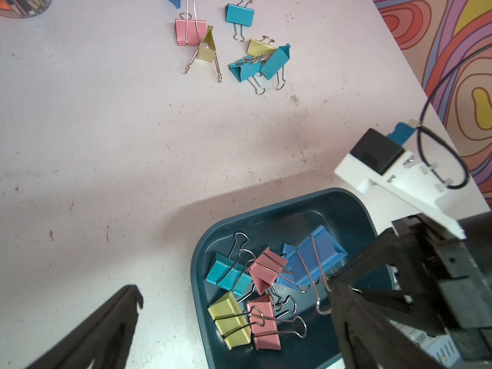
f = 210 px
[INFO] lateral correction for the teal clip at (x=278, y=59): Right
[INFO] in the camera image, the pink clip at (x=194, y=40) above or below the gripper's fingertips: Above
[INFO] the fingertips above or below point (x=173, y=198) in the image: Below
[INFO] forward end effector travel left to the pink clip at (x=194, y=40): 35.2 cm
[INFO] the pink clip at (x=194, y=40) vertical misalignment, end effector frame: Up by 12.9 cm
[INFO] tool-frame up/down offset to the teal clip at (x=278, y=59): Up by 10.2 cm
